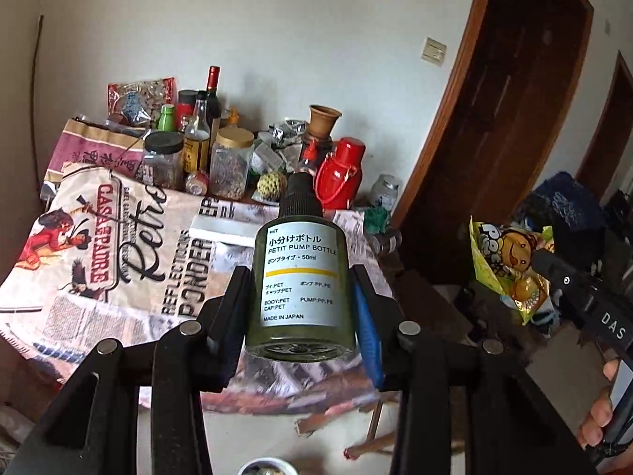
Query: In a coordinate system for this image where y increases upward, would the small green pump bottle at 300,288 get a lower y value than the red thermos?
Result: yes
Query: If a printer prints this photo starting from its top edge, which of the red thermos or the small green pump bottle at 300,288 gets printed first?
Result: the red thermos
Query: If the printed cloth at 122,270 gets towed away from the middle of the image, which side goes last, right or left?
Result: right
